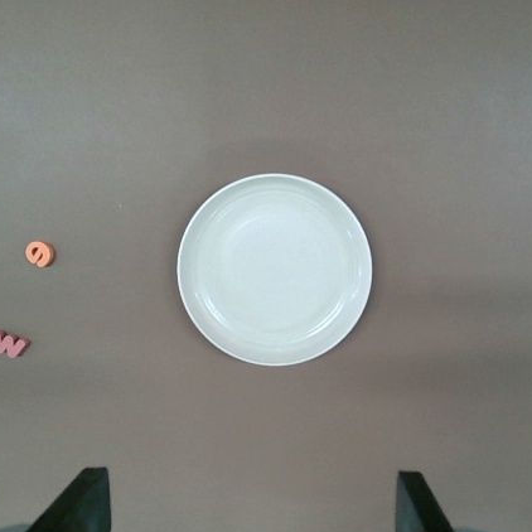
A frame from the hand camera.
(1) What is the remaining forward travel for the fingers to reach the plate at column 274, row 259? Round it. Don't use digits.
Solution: Thirty-six centimetres
